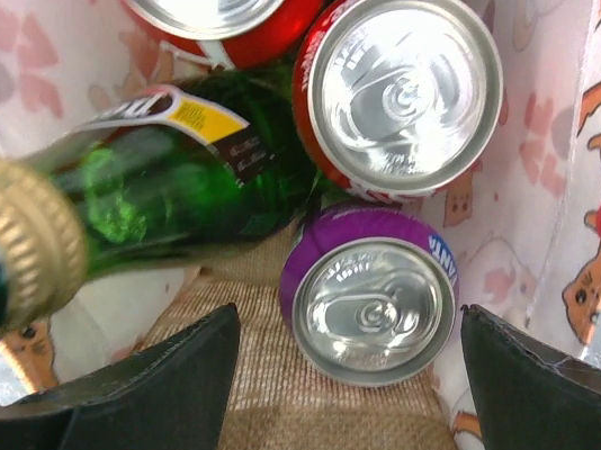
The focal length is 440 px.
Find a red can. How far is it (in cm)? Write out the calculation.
Location: (397, 91)
Endpoints: (294, 99), (502, 99)
Size in pixels = 502 − 294 = 208 px
True size ≈ 6.1 cm
Distance from the camera = focal length × true size / size in pixels = 440 × 6.1 / 208 = 12.9 cm
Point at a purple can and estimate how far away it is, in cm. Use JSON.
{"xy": [370, 296], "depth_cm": 14.6}
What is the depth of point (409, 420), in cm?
14.9
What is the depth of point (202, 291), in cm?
22.1
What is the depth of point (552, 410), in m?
0.08
